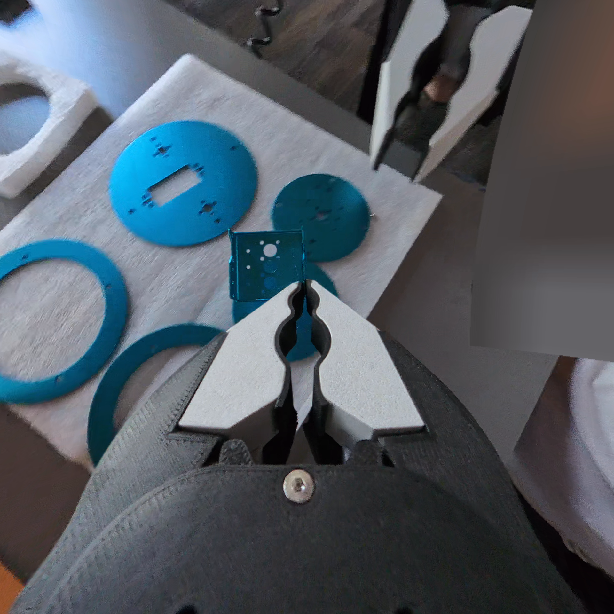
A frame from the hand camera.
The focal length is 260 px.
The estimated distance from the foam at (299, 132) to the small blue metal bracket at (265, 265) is 15.3 centimeters.
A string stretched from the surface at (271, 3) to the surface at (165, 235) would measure 175.8 centimeters.
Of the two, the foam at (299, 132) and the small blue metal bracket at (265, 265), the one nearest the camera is the small blue metal bracket.
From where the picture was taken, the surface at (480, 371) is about 19.1 centimeters away.
